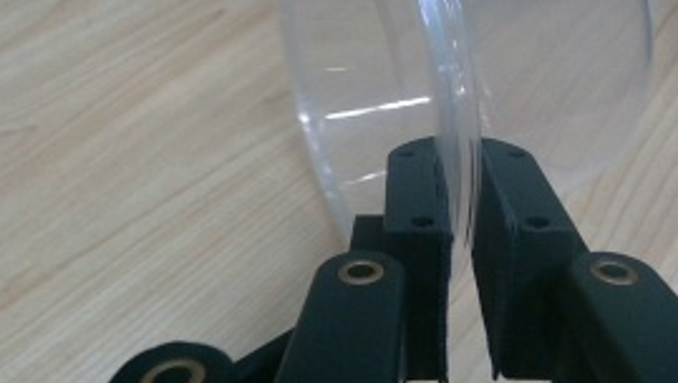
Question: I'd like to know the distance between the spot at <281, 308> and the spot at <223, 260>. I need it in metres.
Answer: 0.026 metres.

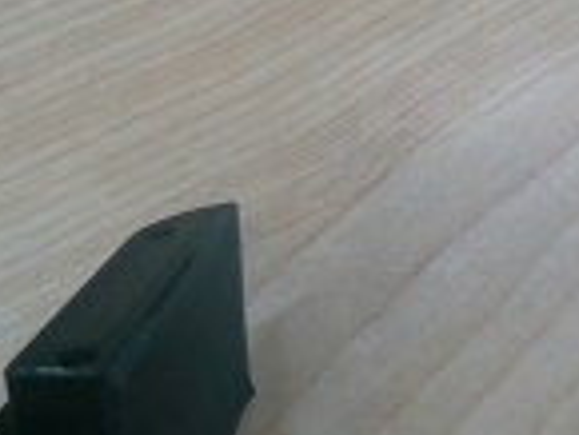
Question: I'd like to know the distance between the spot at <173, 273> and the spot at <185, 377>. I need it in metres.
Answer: 0.009 metres.

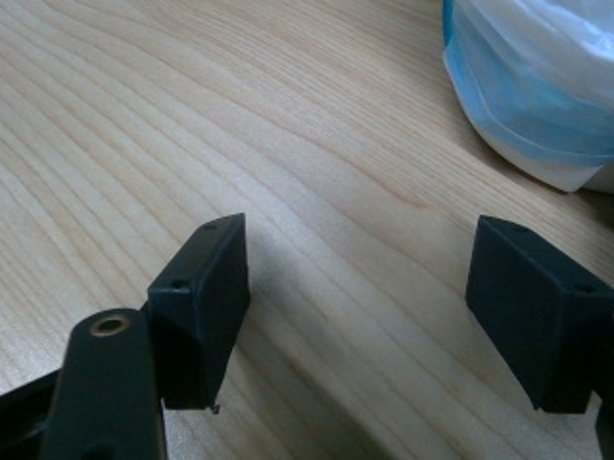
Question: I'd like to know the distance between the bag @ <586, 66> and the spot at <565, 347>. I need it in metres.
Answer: 0.047 metres.

